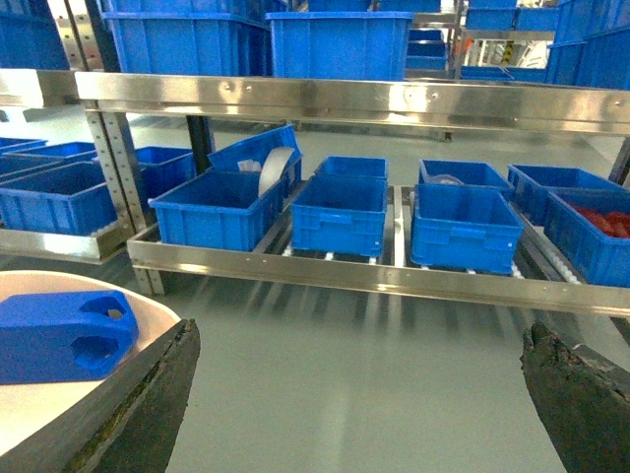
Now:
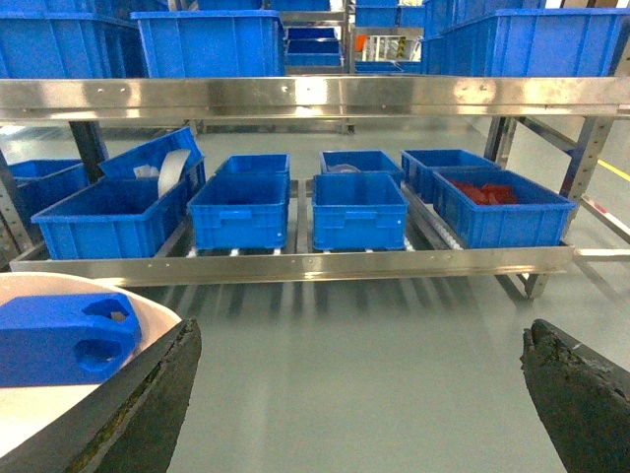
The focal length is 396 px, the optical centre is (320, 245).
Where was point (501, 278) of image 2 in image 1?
[619, 321]
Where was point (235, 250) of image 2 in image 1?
[330, 254]
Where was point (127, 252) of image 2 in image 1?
[229, 244]
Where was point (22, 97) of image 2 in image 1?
[159, 90]
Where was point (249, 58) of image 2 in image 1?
[376, 61]
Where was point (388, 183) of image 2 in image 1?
[496, 200]
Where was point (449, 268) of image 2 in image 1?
[560, 302]
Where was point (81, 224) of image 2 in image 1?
[191, 212]
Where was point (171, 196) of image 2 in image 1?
[272, 193]
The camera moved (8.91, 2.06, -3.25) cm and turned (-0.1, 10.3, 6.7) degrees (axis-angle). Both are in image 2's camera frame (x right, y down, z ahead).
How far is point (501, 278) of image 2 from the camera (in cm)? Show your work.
Same point in image 1: (619, 321)
Lens distortion: small
With the camera's turn undone = (619, 321) rotated by (0.1, -10.3, -6.7) degrees = (525, 284)
Shift in x = 525 − 501 = 24 px
Pixels from centre = 525 − 320 = 205 px
Depth = (focal length × move right − pixels from centre × move ahead) / shift = (396 × 8.91 − 205 × (-3.25)) / 24 = (3528.36 − (-666.25)) / 24 = 4194.61 / 24 = 174.8 cm
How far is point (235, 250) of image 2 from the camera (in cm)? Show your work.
Same point in image 1: (330, 254)
Lens distortion: small
With the camera's turn undone = (330, 254) rotated by (0.1, -10.3, -6.7) degrees = (259, 256)
Shift in x = 259 − 235 = 24 px
Pixels from centre = 259 − 320 = -61 px
Depth = (focal length × move right − pixels from centre × move ahead) / shift = (396 × 8.91 − (-61) × (-3.25)) / 24 = (3528.36 − 198.25) / 24 = 3330.11 / 24 = 138.8 cm
